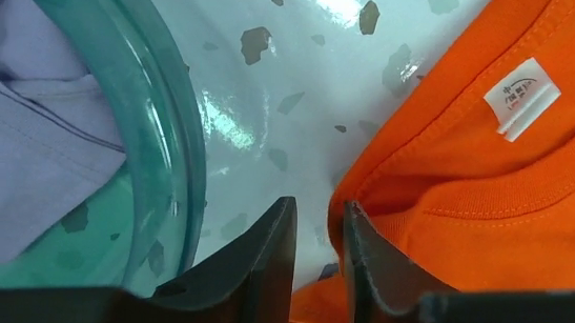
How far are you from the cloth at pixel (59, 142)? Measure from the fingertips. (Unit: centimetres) 10.8 centimetres
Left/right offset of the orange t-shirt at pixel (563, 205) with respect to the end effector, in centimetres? Right by 10.7 centimetres
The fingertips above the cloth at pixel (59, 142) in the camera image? No
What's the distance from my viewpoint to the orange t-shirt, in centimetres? 18.0 centimetres
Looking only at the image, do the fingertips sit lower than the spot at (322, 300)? No
